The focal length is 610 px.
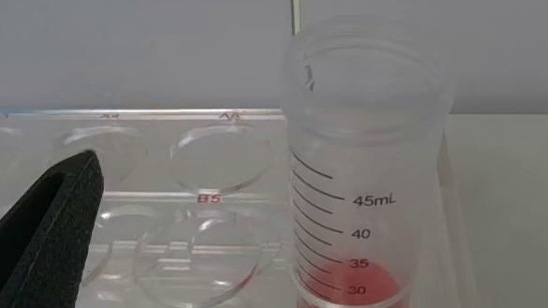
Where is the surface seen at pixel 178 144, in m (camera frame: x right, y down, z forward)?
(-0.047, -0.004, 0.304)

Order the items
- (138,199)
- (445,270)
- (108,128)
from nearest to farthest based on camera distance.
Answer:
(445,270), (138,199), (108,128)

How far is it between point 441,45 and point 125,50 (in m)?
0.156

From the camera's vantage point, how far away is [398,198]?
0.353ft

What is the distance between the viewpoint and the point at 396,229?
11.3cm

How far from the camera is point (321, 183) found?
0.108 meters

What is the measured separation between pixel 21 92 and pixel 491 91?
9.71 inches

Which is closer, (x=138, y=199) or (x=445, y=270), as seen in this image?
(x=445, y=270)

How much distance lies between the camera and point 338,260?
4.70 inches

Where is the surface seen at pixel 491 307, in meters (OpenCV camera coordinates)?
(0.084, 0.060, 0.228)

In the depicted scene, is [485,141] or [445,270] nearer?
[445,270]

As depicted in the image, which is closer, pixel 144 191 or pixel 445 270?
pixel 445 270

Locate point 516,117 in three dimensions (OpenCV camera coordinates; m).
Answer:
(0.129, -0.019, 0.316)

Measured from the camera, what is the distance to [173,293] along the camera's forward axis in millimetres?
231

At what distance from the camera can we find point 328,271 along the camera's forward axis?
124 millimetres

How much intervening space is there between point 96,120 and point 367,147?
0.809 ft

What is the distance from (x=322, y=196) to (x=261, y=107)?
0.692ft

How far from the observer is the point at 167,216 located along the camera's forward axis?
0.267 metres

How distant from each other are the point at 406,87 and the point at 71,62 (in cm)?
16.8

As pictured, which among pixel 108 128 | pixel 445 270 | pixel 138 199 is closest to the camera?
pixel 445 270

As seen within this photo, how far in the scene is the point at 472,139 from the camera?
30.9 cm

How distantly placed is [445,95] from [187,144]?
126 millimetres

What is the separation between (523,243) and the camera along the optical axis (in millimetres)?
253
